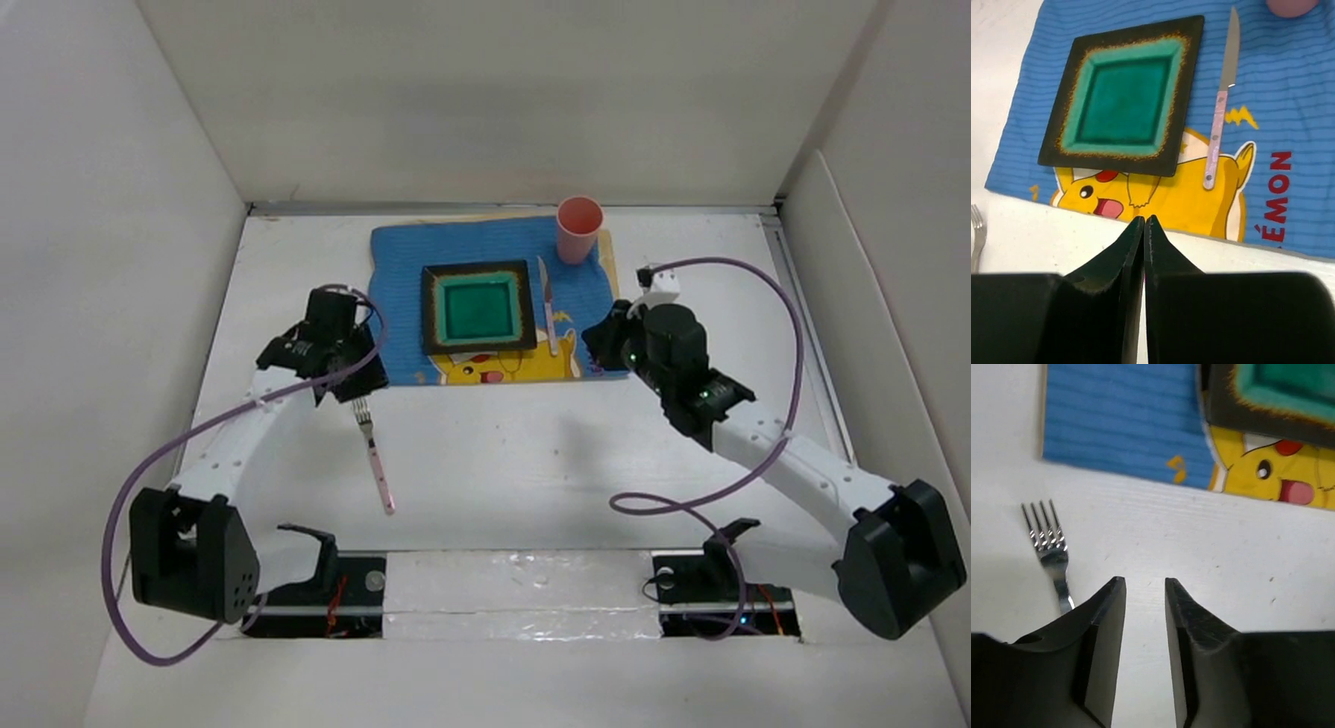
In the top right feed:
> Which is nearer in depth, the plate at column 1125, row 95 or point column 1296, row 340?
point column 1296, row 340
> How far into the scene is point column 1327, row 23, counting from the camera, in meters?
0.305 meters
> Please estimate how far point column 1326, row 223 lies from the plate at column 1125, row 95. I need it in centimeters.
27.7 centimeters
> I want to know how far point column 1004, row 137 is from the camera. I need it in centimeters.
47.7 centimeters
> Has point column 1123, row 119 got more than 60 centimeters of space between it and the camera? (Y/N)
N
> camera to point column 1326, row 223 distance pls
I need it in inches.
10.2 inches
